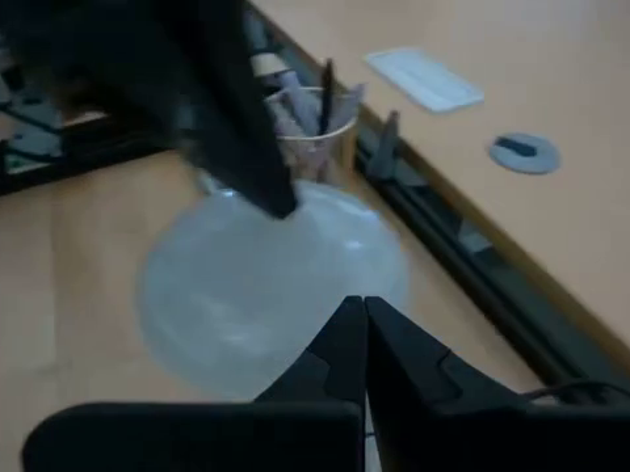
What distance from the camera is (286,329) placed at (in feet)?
0.46

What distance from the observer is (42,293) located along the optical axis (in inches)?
13.83

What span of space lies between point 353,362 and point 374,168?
1.169 feet

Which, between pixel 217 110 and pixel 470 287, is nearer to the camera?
pixel 217 110

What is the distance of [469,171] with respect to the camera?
17.33 inches

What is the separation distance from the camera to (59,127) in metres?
0.49

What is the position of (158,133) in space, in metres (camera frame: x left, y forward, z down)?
(0.051, 0.140, -0.034)

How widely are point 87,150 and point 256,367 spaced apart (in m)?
0.42

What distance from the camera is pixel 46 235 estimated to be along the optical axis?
15.63 inches

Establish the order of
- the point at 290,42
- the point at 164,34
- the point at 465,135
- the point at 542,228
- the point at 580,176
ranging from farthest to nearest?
the point at 290,42 → the point at 465,135 → the point at 580,176 → the point at 542,228 → the point at 164,34

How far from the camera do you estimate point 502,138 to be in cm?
47.8

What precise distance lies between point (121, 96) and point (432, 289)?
0.913 feet

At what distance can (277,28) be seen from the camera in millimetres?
731

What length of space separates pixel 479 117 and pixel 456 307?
28.4cm

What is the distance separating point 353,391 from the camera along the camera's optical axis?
0.06 metres

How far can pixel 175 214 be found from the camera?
412 mm

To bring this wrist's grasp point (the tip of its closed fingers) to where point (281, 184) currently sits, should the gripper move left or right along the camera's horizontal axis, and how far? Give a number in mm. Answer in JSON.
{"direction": "left", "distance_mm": 23}

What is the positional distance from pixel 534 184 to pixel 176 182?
0.36 metres

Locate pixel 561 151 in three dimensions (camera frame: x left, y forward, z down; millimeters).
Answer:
(-269, 460, -92)

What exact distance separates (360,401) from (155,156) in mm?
469

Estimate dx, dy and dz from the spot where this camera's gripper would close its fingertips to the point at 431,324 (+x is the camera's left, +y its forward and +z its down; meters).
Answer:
(-0.075, 0.210, 0.048)

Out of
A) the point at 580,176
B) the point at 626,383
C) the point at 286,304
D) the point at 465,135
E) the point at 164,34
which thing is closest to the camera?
the point at 164,34

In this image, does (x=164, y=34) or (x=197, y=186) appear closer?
(x=164, y=34)

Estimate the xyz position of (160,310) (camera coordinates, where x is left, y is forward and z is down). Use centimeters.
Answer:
(5.1, 14.1, 2.4)

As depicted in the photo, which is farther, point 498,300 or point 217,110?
point 498,300

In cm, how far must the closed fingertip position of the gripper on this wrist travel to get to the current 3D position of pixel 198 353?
5.8

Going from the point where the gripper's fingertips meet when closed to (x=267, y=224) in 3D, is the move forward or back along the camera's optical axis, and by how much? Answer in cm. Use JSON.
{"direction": "forward", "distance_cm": 4.3}
